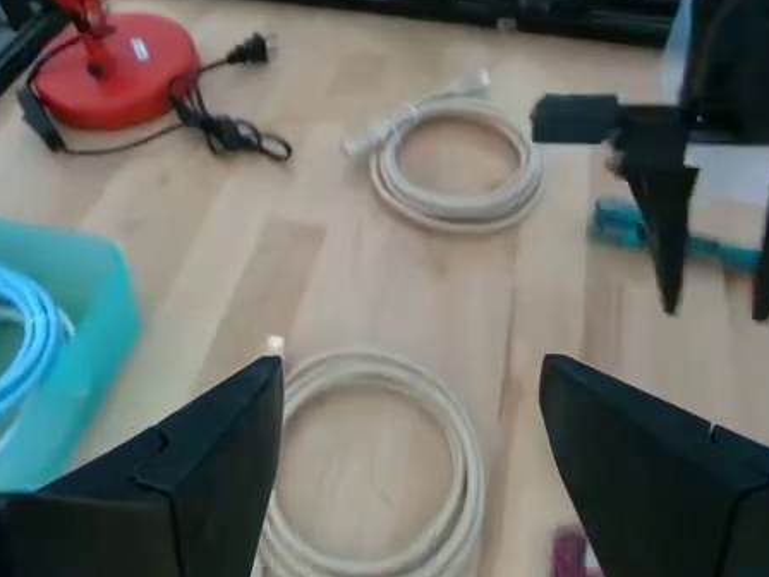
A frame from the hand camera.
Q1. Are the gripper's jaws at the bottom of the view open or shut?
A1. Open

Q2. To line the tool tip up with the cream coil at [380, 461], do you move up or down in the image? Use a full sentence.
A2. It has to go down to point at the cream coil at [380, 461].

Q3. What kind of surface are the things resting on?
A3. They are resting on a light wooden tabletop.

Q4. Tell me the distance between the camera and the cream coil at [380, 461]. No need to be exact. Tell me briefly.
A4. Depth: 32 cm.

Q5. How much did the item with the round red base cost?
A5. The photo can't tell us what it cost.

